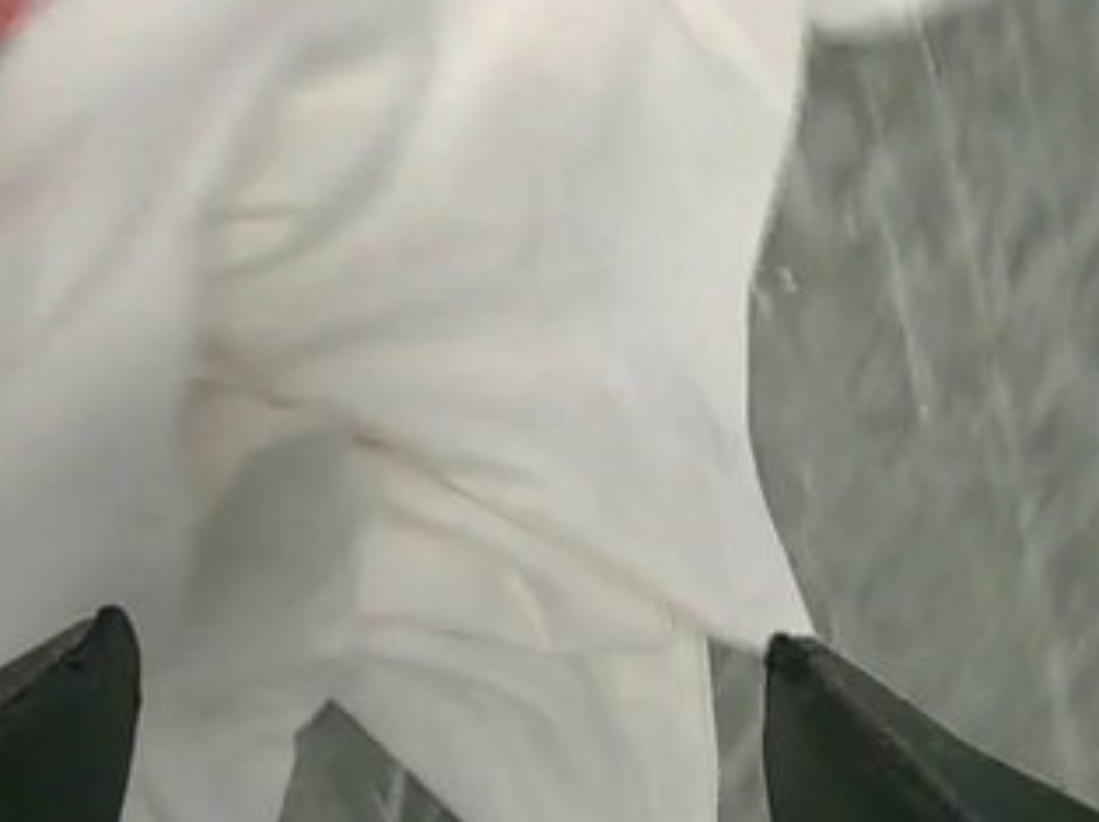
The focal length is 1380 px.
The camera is thirty centimetres above the table.
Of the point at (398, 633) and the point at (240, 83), the point at (398, 633) is lower.
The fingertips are sixteen centimetres off the table.
